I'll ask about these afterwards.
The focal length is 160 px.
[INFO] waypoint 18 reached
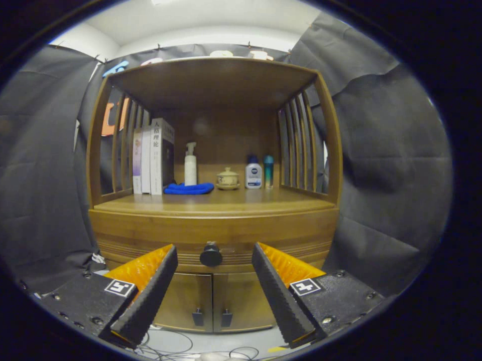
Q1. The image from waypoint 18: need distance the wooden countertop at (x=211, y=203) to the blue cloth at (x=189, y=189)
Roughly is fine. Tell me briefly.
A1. Looks like 6 inches.

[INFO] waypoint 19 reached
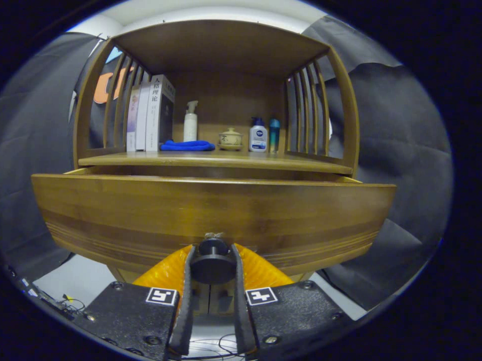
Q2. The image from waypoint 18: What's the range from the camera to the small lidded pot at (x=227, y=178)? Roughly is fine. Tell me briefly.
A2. About 21 inches from the camera.

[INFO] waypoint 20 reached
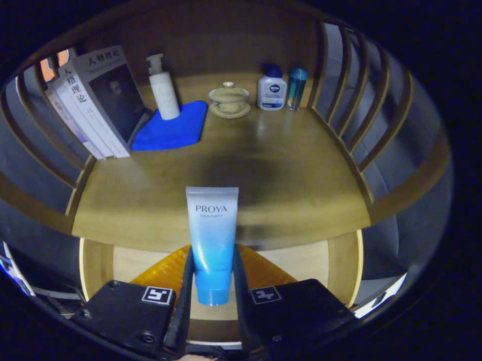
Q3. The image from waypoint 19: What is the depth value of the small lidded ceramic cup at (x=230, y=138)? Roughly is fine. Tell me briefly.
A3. Roughly 19 inches from the viewpoint.

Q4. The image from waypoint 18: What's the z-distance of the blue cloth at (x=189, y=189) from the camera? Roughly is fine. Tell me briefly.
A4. 18 inches from the camera.

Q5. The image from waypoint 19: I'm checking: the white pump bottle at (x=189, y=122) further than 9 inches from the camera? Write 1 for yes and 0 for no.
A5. 1

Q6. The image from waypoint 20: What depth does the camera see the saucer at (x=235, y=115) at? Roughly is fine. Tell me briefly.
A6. Roughly 12 inches.

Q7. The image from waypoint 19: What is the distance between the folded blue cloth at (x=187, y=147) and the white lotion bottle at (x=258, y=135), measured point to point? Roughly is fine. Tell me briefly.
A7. Straight line: 10 inches.

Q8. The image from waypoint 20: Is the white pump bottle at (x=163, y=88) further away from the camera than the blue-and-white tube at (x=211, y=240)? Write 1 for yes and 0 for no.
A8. 1

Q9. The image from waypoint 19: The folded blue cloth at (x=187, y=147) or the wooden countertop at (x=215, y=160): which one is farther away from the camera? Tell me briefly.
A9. I think the folded blue cloth.

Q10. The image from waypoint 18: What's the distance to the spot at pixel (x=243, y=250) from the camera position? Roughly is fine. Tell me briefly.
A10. Approximately 11 inches.

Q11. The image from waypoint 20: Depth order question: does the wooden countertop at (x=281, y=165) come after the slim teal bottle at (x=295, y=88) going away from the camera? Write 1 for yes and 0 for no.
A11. 0

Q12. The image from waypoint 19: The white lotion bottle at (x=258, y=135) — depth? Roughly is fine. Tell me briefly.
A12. I'd estimate 21 inches.

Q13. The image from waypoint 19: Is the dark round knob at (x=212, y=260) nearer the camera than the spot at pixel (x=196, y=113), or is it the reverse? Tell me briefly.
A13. The dark round knob at (x=212, y=260) is closer.

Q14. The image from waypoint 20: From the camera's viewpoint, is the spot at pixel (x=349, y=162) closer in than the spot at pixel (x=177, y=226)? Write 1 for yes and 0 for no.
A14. 0

